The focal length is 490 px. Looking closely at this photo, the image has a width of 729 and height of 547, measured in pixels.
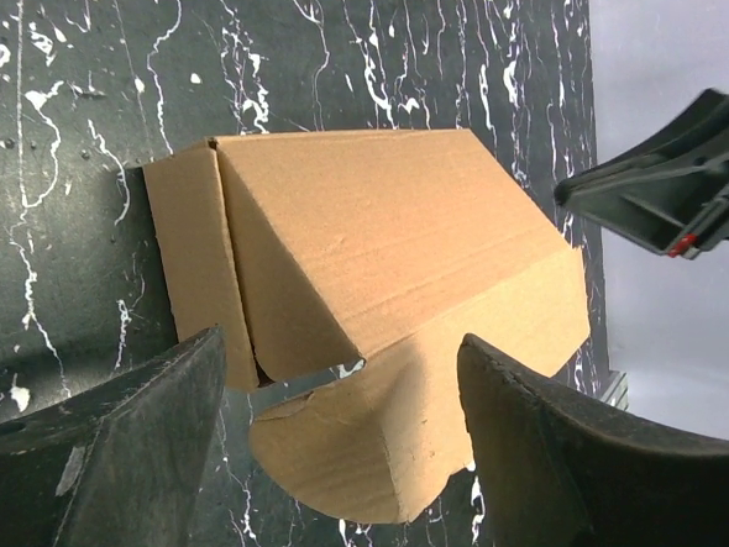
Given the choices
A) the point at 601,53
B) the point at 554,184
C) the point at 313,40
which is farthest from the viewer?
the point at 601,53

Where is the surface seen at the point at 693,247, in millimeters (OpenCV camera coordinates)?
(223, -18, 335)

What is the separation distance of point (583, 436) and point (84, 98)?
197 millimetres

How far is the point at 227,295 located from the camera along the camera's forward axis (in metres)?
0.17

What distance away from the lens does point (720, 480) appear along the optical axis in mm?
47

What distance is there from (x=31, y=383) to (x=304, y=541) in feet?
0.57

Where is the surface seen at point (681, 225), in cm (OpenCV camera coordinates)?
(21.2, -3.2, 33.1)

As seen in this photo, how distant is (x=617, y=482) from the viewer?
62mm

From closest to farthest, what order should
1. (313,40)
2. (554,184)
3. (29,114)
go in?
(29,114), (313,40), (554,184)

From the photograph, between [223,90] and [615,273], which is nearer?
[223,90]

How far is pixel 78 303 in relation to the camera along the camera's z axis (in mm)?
178

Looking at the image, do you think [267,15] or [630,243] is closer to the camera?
[267,15]

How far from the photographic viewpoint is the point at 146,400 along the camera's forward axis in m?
0.09

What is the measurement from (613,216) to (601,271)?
0.36 meters

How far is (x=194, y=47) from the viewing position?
0.697ft

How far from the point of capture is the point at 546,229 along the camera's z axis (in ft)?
0.87

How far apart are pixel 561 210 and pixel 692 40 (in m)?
0.27

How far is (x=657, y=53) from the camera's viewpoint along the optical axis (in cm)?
60.9

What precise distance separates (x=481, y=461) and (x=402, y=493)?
32 millimetres

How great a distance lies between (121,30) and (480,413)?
194 mm

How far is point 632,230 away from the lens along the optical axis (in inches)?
13.52

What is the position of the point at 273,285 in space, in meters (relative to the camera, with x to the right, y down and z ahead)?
(-0.030, 0.004, 0.159)

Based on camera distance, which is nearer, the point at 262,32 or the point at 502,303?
the point at 502,303
